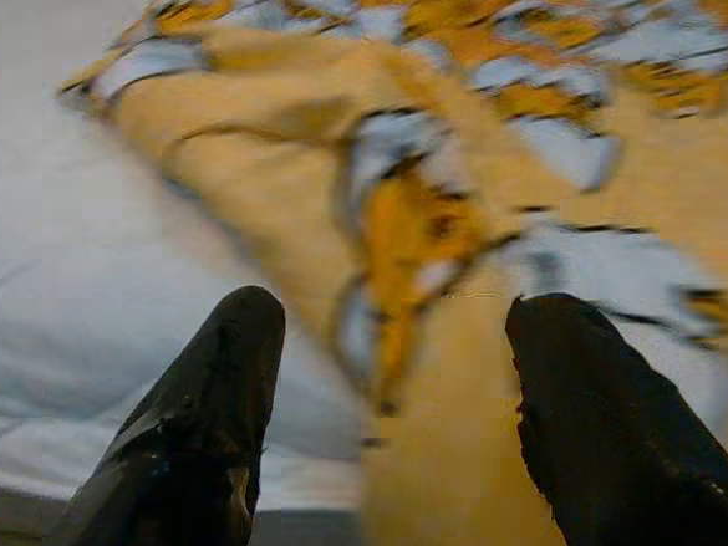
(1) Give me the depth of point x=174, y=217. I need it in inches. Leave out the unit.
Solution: 14.5
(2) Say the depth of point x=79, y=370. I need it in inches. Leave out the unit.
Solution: 13.1
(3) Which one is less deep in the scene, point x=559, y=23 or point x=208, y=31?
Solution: point x=208, y=31
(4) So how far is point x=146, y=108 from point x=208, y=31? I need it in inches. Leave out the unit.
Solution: 4.1
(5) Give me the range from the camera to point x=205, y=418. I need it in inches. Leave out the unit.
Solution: 2.5
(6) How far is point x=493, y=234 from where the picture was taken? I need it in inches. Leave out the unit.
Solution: 12.0
